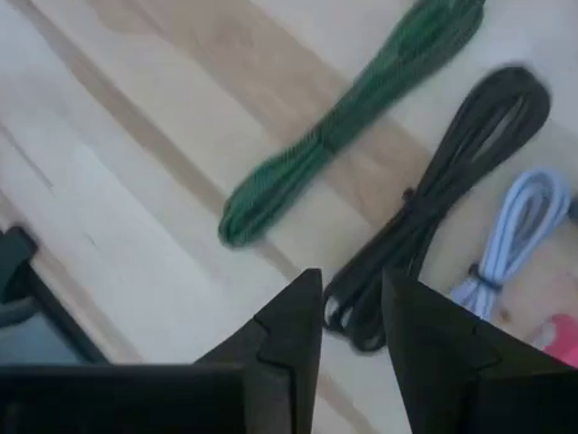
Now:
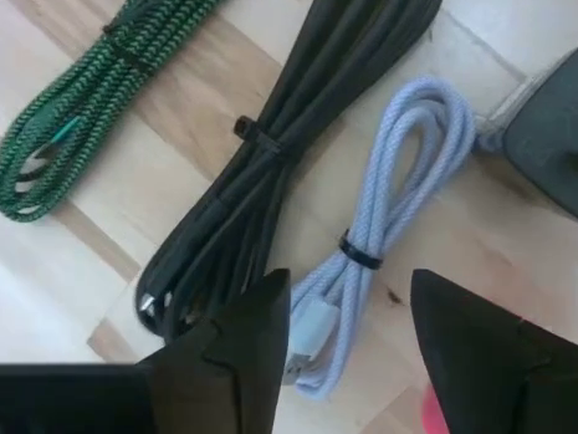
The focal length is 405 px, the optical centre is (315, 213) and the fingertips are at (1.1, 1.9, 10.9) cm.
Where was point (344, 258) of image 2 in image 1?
[477, 283]
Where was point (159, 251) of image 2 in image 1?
[340, 273]
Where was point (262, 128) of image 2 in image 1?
[420, 196]
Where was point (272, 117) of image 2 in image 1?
[427, 189]
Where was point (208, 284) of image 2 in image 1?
[376, 303]
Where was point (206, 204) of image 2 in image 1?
[377, 244]
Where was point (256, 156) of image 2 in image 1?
[415, 214]
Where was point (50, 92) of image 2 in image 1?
[271, 166]
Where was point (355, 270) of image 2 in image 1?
[484, 292]
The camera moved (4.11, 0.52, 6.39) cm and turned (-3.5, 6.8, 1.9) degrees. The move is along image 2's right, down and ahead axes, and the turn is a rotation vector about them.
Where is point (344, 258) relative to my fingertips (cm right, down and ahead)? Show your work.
In image 1: (477, 283)
Lens distortion: small
Without the rotation = (477, 283) rotated by (3.5, -6.8, -1.9) degrees = (424, 251)
Parallax in x = 424 - 344 = 80 px
Pixels from centre = 424 - 315 = 109 px
Depth = (focal length × move right - pixels from centre × move ahead) / parallax = (405 × 4.11 - 109 × 6.39) / 80 = (1664.55 - 696.51) / 80 = 968.04 / 80 = 12.1 cm
Right of the camera = (x - centre x) × depth / focal length = (344 - 315) × 12.1 / 405 = 0.9 cm
Down from the camera = (y - centre y) × depth / focal length = (258 - 213) × 12.1 / 405 = 1.3 cm
From the fingertips = (right, down, depth) - fingertips = (0.9, 1.3, 12.1) - (1.1, 1.9, 10.9) = (-0.2, -0.6, 1.2) cm
If I closed now, would that point be between the fingertips? maybe
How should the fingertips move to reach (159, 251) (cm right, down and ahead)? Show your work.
In image 1: (340, 273)
Lens distortion: small
Without the rotation = (340, 273) rotated by (3.5, -6.8, -1.9) degrees = (293, 248)
Parallax in x = 293 - 159 = 134 px
Pixels from centre = 293 - 315 = -22 px
Depth = (focal length × move right - pixels from centre × move ahead) / parallax = (405 × 4.11 - (-22) × 6.39) / 134 = (1664.55 - (-140.58)) / 134 = 1805.13 / 134 = 13.5 cm
Right of the camera = (x - centre x) × depth / focal length = (159 - 315) × 13.5 / 405 = -5.2 cm
Down from the camera = (y - centre y) × depth / focal length = (251 - 213) × 13.5 / 405 = 1.3 cm
From the fingertips = (right, down, depth) - fingertips = (-5.2, 1.3, 13.5) - (1.1, 1.9, 10.9) = (-6.3, -0.6, 2.6) cm
If I closed now, would that point be between the fingertips? no
